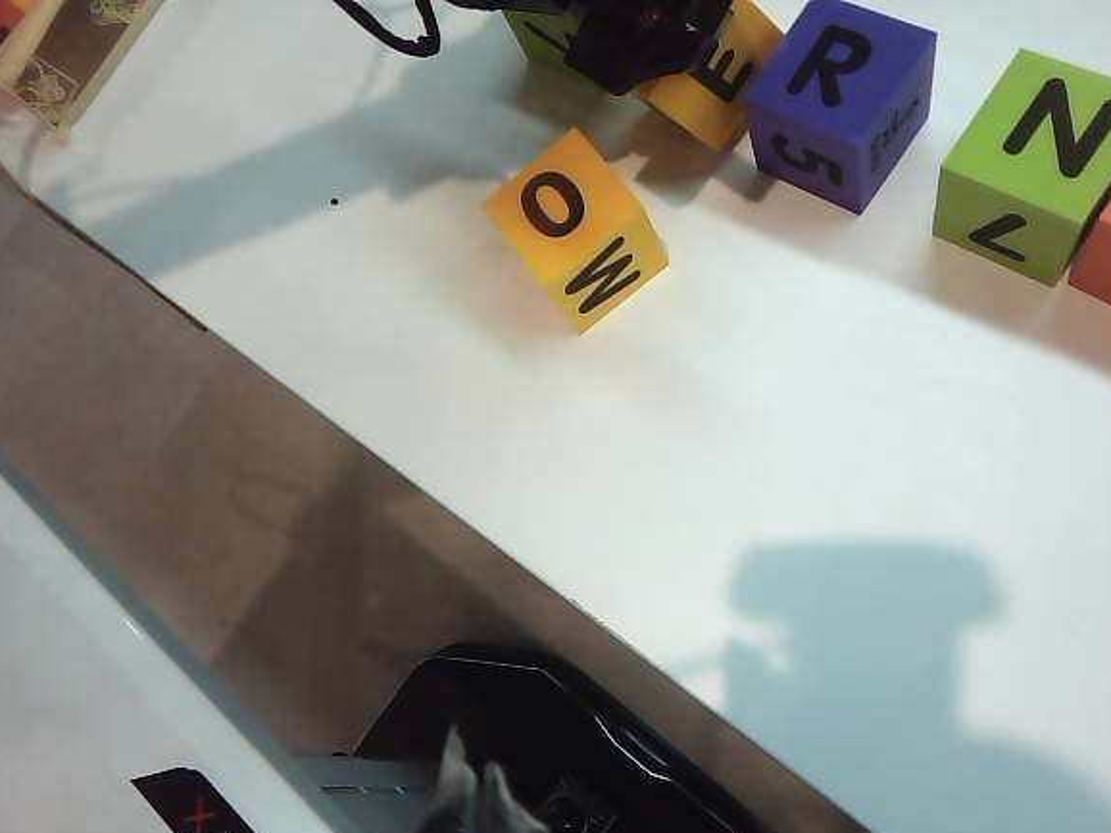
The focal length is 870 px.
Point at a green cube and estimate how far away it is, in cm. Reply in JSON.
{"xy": [1058, 129], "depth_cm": 29.4}
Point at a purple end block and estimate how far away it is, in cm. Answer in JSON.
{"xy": [840, 97], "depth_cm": 32.2}
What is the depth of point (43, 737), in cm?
43.3
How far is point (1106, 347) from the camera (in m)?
0.321
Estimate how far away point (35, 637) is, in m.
0.449
